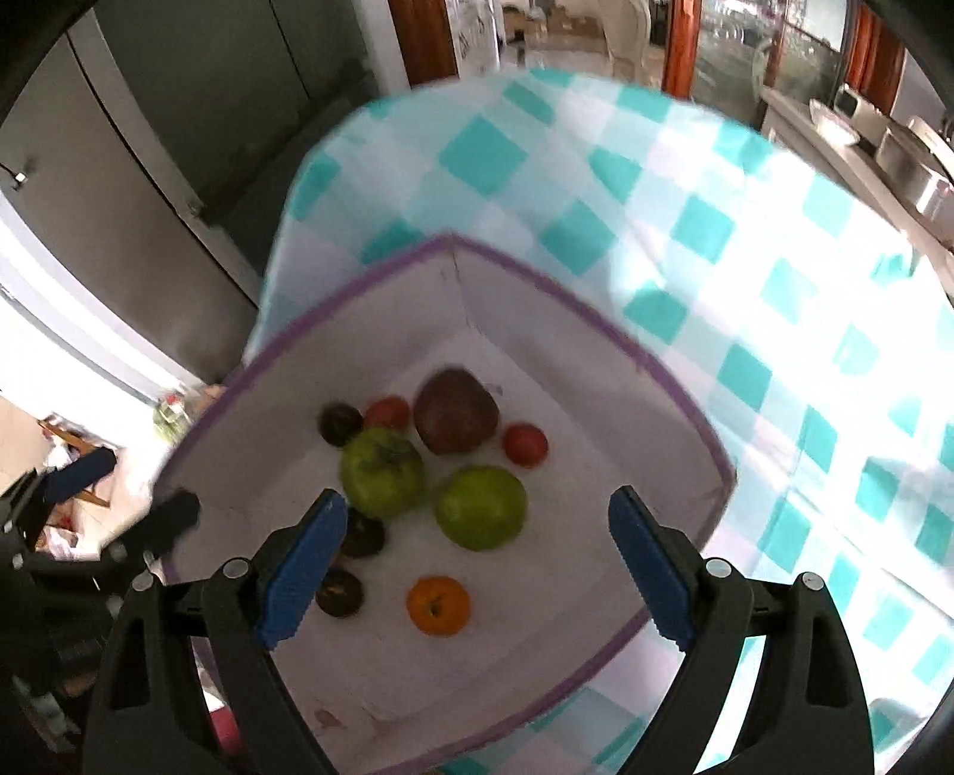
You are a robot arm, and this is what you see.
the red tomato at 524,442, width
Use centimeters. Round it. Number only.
3
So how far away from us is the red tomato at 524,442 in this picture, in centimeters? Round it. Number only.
27
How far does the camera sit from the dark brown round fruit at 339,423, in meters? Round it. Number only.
0.29
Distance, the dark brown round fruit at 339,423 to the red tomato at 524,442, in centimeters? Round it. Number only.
15
